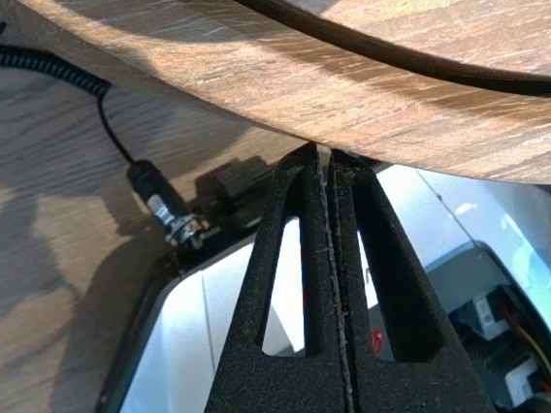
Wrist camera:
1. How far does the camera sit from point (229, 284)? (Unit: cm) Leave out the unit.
48.3
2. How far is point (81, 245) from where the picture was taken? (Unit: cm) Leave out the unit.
68.3
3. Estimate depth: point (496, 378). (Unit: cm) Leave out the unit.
59.2
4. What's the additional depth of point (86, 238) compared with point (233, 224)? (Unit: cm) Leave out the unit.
16.8
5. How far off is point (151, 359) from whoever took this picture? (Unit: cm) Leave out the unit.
47.3
